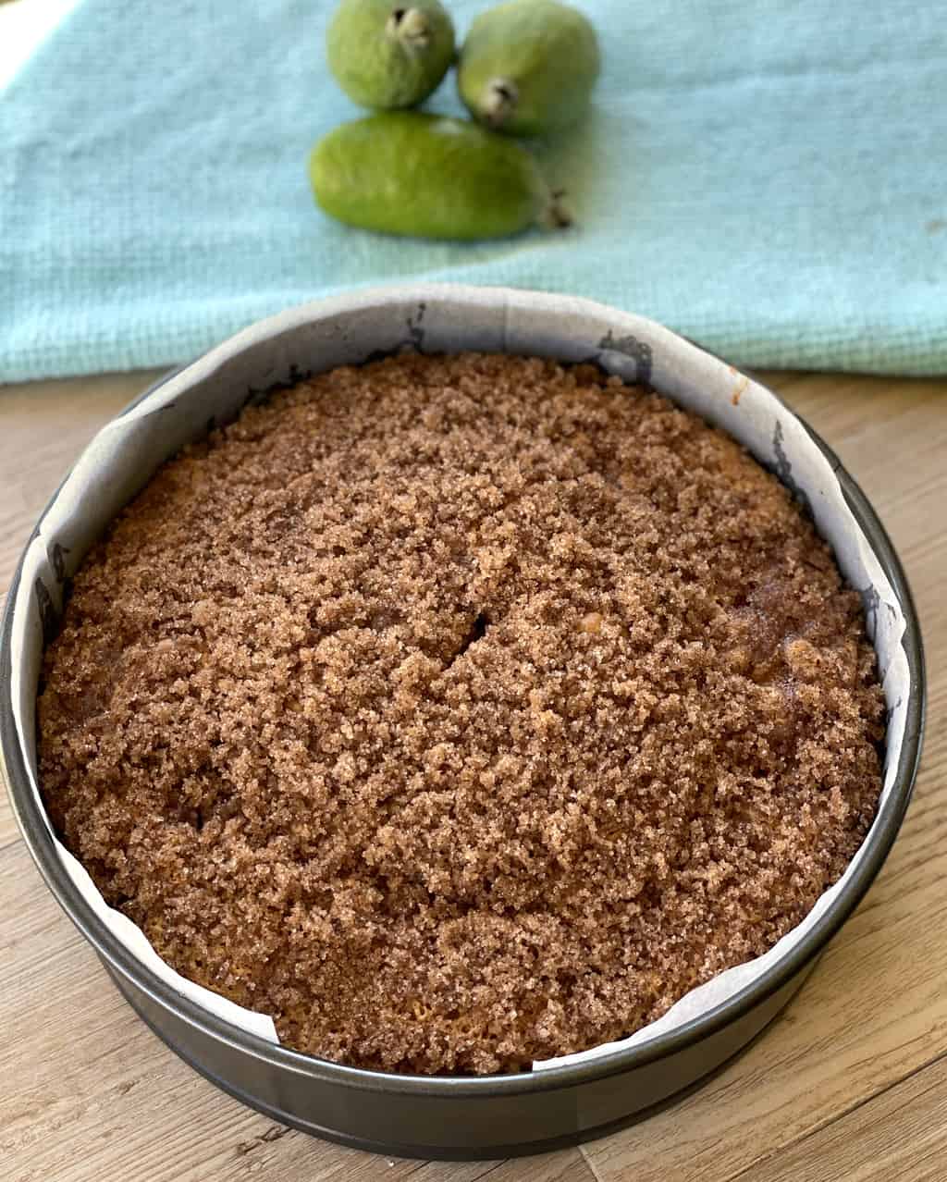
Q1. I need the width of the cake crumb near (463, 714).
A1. 21.2 cm.

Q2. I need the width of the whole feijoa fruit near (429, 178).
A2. 3.9 cm.

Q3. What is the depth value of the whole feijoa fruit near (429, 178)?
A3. 66.6 cm.

